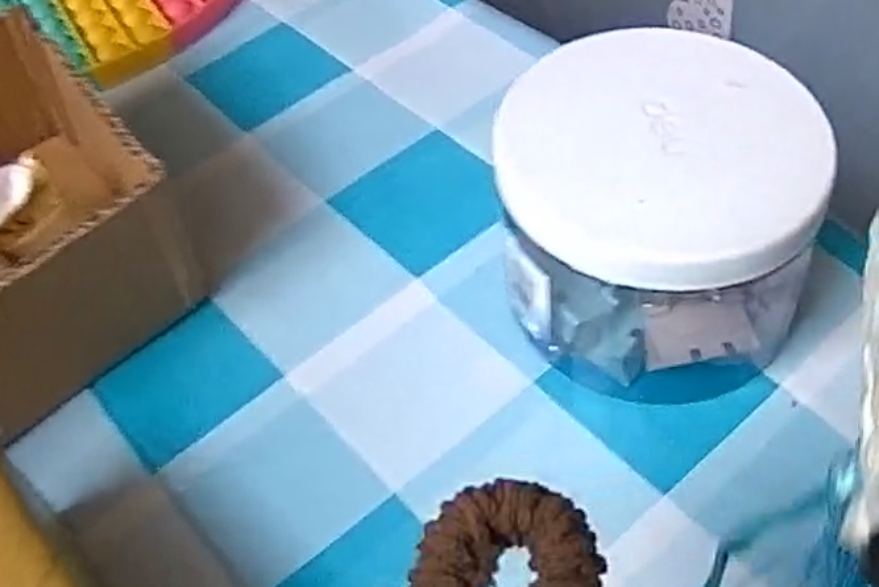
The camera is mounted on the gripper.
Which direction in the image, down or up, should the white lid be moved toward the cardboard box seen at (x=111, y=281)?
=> down
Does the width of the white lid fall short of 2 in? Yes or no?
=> no
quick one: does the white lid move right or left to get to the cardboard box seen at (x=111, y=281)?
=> left
